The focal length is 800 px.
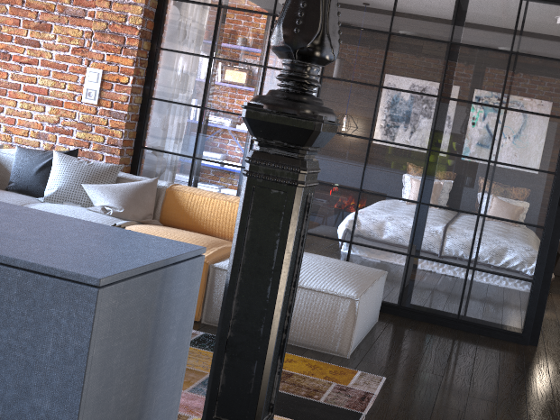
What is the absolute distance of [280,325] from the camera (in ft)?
6.45

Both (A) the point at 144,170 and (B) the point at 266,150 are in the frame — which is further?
(A) the point at 144,170

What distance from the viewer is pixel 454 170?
5452 mm

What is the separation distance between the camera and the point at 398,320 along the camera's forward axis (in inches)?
216

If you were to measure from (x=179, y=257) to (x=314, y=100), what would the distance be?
57 centimetres

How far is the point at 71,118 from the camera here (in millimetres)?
6021

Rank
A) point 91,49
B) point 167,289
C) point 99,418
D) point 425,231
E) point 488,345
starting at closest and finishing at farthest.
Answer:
point 99,418 < point 167,289 < point 488,345 < point 425,231 < point 91,49

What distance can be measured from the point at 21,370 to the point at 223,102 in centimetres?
424

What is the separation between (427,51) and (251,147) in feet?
4.73

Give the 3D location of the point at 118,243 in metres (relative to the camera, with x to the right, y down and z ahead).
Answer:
(-0.43, 0.09, 2.16)

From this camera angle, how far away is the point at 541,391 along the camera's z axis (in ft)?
14.4

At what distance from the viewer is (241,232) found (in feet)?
6.40

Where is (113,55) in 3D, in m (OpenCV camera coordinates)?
(-1.21, -1.12, 5.89)

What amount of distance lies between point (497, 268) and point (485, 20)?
170 cm

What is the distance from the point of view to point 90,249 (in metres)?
2.03

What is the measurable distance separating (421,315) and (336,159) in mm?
1247

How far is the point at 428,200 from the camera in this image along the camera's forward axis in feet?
18.1

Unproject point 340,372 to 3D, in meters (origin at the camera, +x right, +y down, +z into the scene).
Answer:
(0.31, 0.83, 4.10)

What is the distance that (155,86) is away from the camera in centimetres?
604

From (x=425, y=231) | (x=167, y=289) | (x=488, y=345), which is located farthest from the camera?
(x=425, y=231)

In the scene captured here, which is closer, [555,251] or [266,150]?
[266,150]

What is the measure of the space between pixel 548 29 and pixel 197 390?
3384 mm

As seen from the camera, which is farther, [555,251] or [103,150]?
[103,150]
